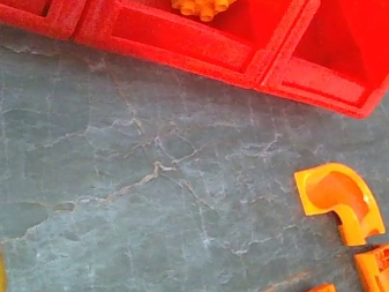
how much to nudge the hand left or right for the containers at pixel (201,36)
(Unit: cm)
left 1.3 cm
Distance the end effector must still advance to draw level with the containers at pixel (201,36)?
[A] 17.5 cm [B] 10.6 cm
[A]
